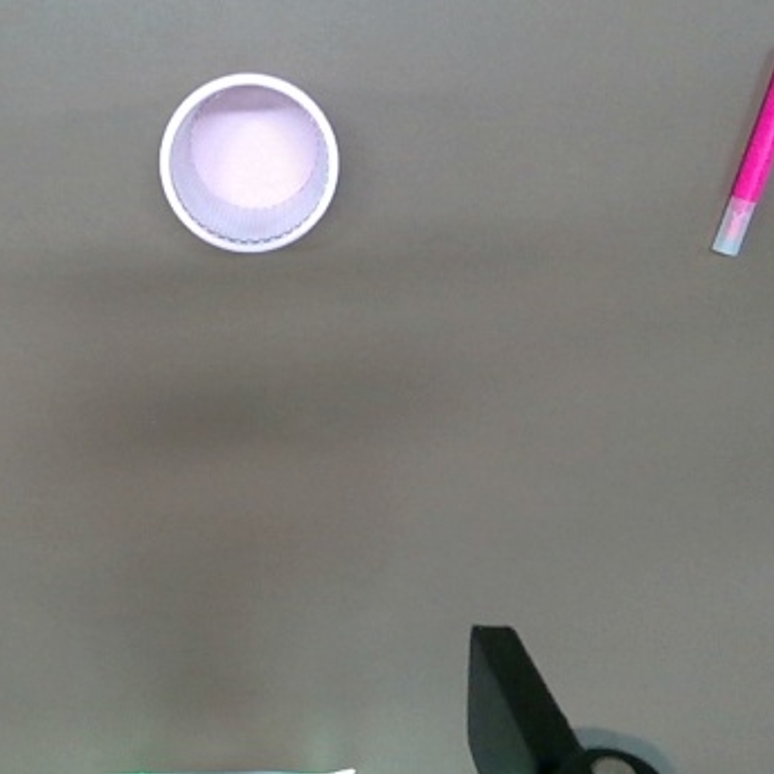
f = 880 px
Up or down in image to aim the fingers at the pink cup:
up
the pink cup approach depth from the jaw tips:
372mm
